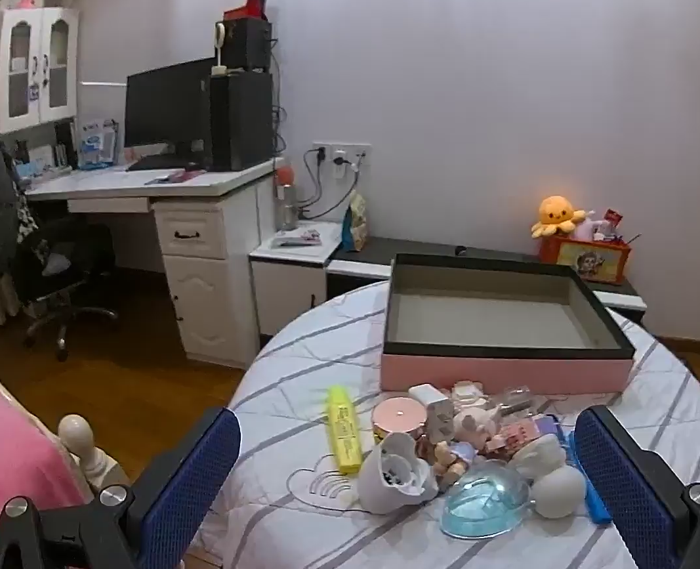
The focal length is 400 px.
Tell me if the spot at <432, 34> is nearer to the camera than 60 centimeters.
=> no
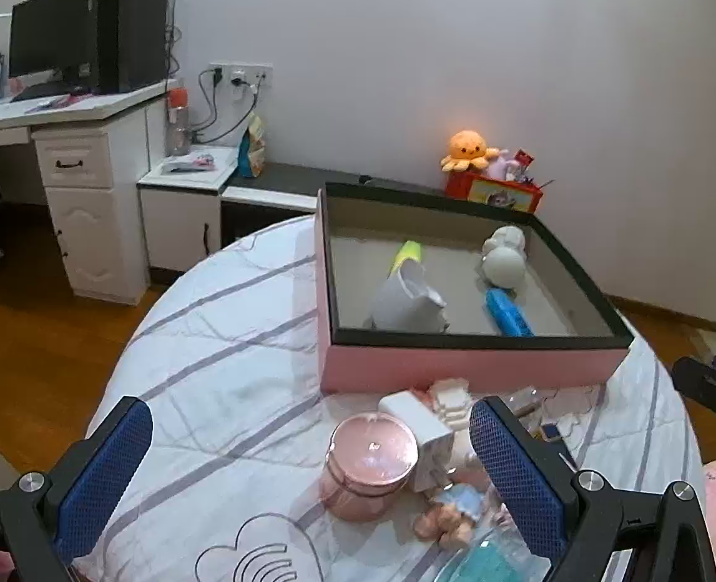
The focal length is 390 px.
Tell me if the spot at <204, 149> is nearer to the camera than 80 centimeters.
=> no
